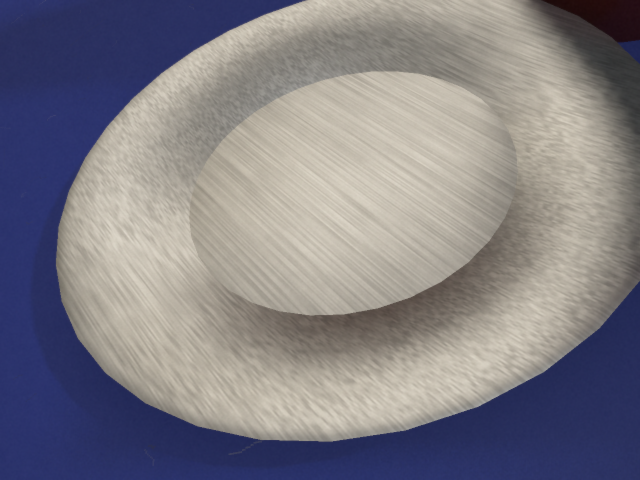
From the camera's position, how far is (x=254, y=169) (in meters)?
0.258

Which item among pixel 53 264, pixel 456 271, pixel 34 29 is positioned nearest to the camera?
pixel 456 271

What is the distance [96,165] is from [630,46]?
224 millimetres

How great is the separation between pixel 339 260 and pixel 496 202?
5.7 centimetres

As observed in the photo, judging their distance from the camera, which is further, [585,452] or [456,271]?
[456,271]

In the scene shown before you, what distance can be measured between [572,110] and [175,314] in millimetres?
156

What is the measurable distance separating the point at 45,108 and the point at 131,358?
0.638 ft

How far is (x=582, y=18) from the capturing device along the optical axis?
0.259 metres

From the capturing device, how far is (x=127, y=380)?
7.50 inches

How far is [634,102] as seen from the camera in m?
0.215

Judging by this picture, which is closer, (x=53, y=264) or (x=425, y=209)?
(x=425, y=209)

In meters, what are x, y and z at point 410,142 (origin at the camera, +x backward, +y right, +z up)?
(-0.247, 0.035, 0.038)

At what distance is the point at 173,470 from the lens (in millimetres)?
188

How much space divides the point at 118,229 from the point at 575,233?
16.2 cm

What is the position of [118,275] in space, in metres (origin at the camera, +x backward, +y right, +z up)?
(-0.226, -0.072, -0.013)

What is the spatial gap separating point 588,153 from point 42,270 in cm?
21.1

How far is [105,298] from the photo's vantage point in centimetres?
21.8

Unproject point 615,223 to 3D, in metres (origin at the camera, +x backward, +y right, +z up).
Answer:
(-0.188, 0.088, 0.005)

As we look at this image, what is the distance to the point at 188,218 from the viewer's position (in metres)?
0.249

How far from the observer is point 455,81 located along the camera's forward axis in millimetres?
263

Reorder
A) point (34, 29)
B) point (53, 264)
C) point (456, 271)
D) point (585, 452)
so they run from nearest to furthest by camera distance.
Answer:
point (585, 452)
point (456, 271)
point (53, 264)
point (34, 29)

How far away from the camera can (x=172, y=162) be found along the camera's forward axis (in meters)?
0.267
